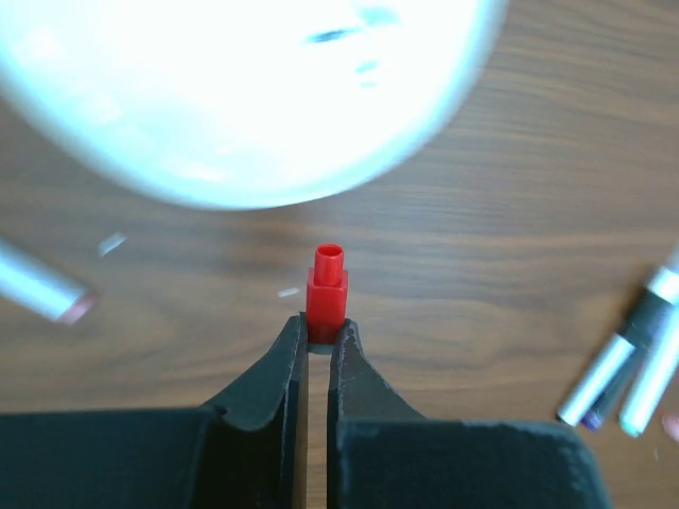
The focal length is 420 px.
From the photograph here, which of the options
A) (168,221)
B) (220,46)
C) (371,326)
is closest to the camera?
(220,46)

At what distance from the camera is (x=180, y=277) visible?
0.204 meters

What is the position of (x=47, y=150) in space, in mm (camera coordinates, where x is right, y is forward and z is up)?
(-129, 176, 47)

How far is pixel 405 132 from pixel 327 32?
54 millimetres

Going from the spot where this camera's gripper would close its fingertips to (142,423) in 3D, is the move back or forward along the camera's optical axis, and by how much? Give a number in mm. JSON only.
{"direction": "back", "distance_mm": 116}

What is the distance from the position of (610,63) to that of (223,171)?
20.1 cm

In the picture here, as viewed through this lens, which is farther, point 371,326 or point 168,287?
point 371,326

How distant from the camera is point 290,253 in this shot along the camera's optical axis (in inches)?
8.29

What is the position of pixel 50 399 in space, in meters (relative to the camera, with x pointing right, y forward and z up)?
(-0.154, 0.212, -0.073)

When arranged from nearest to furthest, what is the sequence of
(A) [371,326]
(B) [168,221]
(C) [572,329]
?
1. (B) [168,221]
2. (A) [371,326]
3. (C) [572,329]

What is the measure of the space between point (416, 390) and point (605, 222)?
14.9cm

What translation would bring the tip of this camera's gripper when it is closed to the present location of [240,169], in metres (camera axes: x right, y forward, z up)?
(-0.039, 0.034, 0.064)

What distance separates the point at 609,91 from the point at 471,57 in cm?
8.0

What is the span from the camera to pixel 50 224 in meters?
0.186

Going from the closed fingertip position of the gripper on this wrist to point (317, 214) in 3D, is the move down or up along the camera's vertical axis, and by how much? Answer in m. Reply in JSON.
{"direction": "up", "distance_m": 0.046}

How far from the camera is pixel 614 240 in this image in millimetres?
244

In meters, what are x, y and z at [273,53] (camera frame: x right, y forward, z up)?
(-0.031, 0.173, 0.086)

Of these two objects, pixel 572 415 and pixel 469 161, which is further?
pixel 572 415

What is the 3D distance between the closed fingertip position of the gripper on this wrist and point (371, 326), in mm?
88

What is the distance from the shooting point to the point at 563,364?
267 mm

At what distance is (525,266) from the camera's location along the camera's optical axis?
0.238 m

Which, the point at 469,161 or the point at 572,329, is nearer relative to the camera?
the point at 469,161

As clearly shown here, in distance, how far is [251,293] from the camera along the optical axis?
0.701 feet

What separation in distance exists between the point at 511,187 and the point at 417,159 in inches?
2.21

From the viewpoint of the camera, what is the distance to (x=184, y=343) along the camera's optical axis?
21.6 cm

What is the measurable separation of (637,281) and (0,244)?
347 millimetres

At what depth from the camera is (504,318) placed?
247 mm
